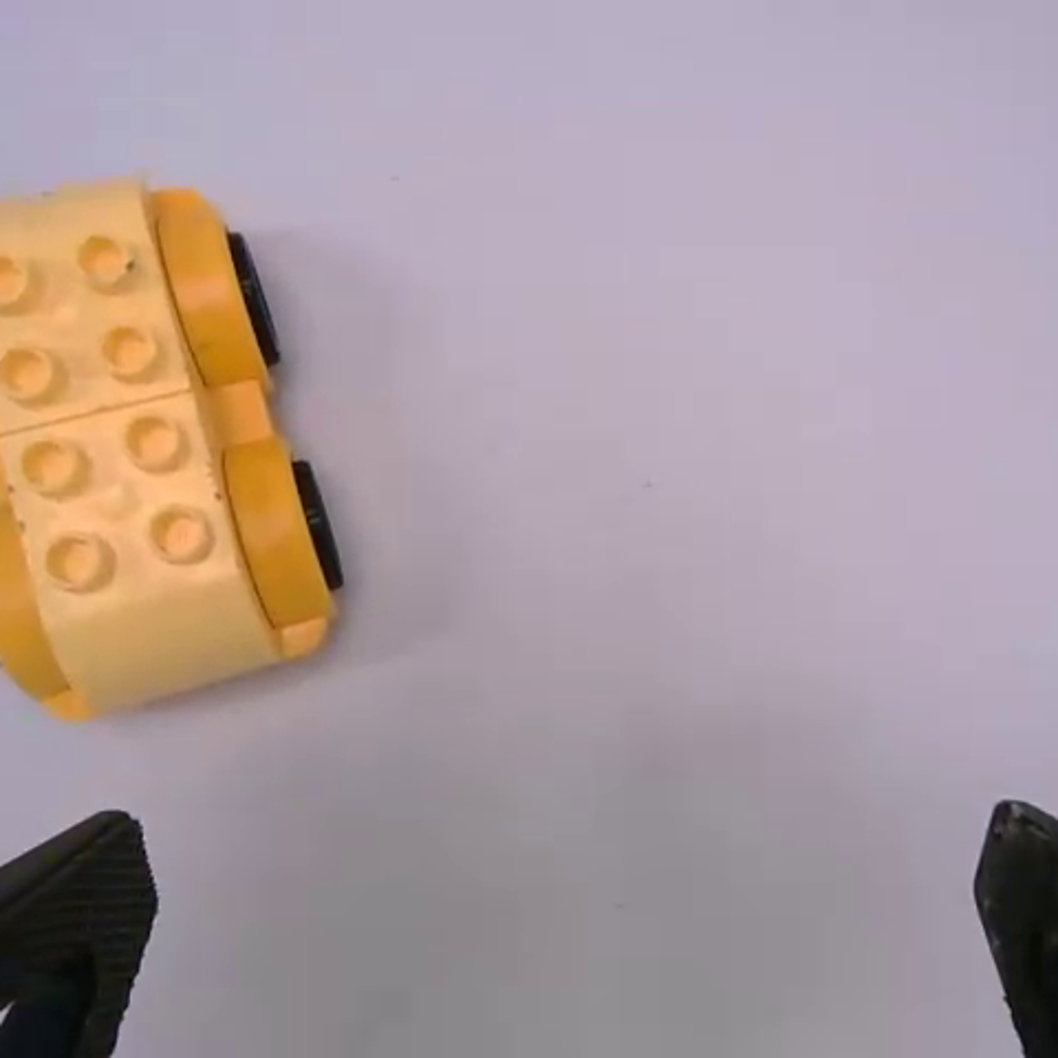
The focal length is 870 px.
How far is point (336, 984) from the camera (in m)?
0.171
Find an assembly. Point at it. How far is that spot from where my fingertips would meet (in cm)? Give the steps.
Where the fingertips would meet: pixel (562, 856), depth ≈ 9.5 cm
Assembly: pixel (124, 441), depth ≈ 13.7 cm
Forward = object depth - fingertip depth = 13.7 - 9.5 = 4.2 cm
Right of the fingertips ≈ -7.0 cm
Down from the fingertips ≈ -5.0 cm
Straight-line distance = √(forward² + right² + down²) = √(4.2² + (-7.0)² + (-5.0)²) = 9.6 cm
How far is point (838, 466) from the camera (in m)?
0.206
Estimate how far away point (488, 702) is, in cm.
18.4
